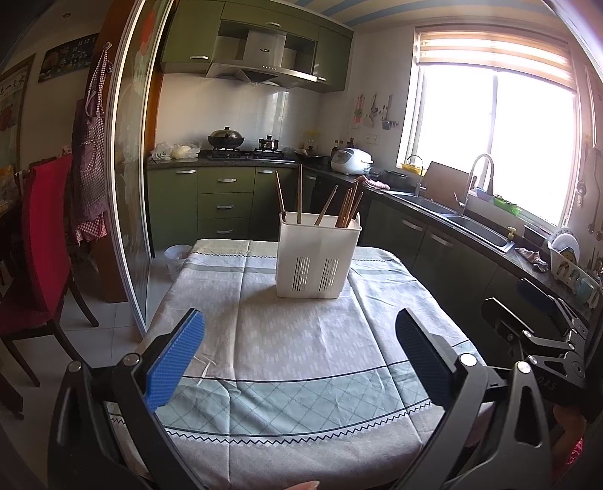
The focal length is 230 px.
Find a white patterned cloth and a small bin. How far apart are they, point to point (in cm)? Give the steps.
White patterned cloth: at (290, 392), depth ≈ 26.6 cm
Small bin: at (315, 256), depth ≈ 40.9 cm
Gap across the image ≈ 18.2 cm
Depth gap = 40.9 - 26.6 = 14.3 cm
Distance = √(gap across the image² + depth gap²) = √(18.2² + 14.3²) = 23.1 cm
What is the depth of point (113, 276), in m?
1.065
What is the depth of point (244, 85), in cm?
181.3
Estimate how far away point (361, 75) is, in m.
1.756
